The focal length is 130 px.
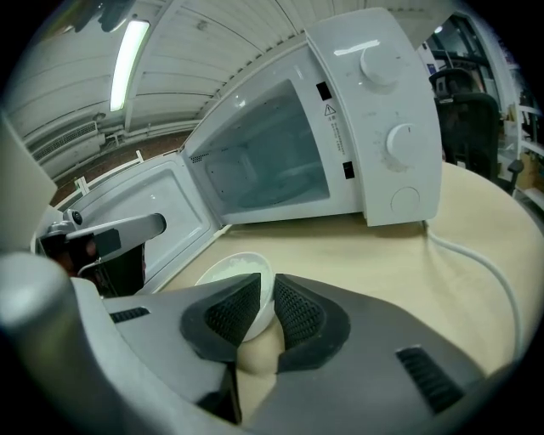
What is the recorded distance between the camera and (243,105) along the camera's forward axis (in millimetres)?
161

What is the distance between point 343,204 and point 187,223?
33.7cm

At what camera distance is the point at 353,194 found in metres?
0.16

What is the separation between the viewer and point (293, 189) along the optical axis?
0.955 ft

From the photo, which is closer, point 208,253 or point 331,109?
point 331,109

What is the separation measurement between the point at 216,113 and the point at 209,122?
0.085ft

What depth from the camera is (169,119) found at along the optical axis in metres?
2.17

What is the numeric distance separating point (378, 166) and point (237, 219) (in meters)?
0.30

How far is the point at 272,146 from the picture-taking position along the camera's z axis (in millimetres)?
433

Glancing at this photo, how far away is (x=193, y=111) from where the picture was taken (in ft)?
8.06

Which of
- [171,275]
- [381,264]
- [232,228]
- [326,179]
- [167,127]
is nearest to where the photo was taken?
[381,264]

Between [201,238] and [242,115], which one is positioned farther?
[201,238]

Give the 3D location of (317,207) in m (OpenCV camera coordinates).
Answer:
(0.076, -0.012, 0.204)

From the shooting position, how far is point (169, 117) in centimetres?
211.0

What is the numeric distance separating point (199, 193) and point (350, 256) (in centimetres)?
34.6

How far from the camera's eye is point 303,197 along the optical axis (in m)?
0.23

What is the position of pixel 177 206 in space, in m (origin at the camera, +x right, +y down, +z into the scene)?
(-0.226, -0.022, 0.270)
